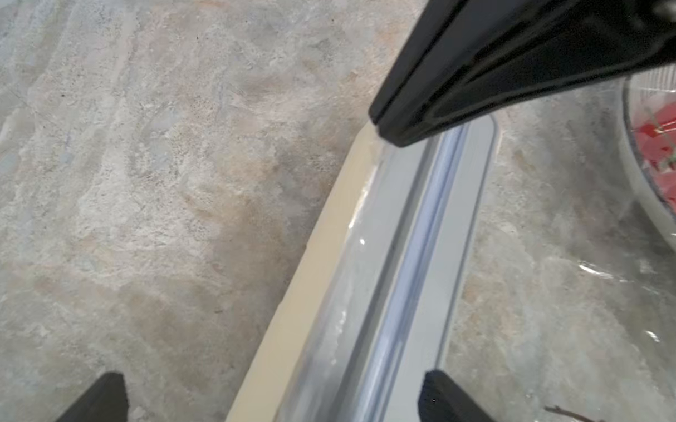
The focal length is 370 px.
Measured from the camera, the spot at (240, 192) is 21.1 centimetres away.
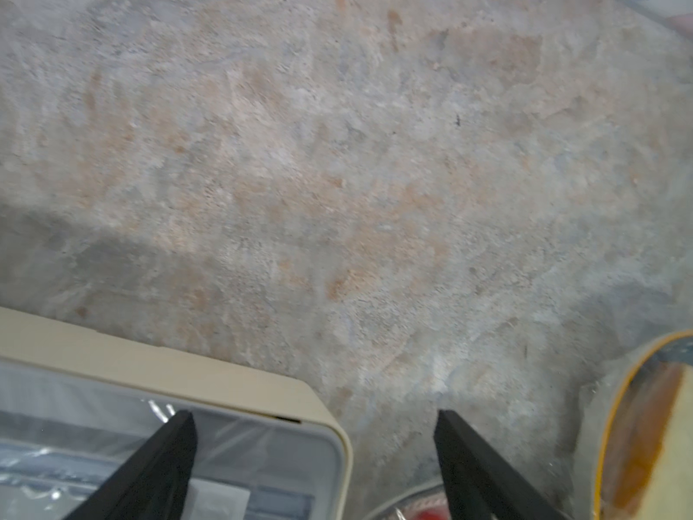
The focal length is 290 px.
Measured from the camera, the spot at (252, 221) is 17.4 centimetres away.
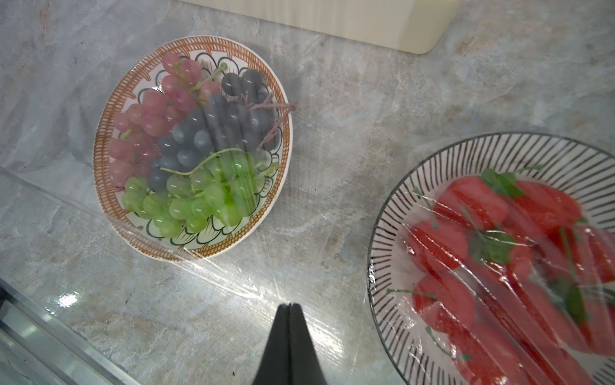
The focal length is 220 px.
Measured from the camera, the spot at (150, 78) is 23.3 centimetres away.
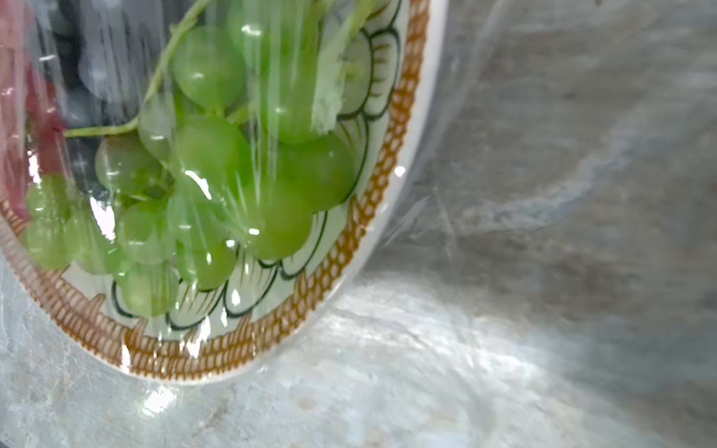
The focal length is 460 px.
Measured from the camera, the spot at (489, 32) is 12.9 centimetres away.
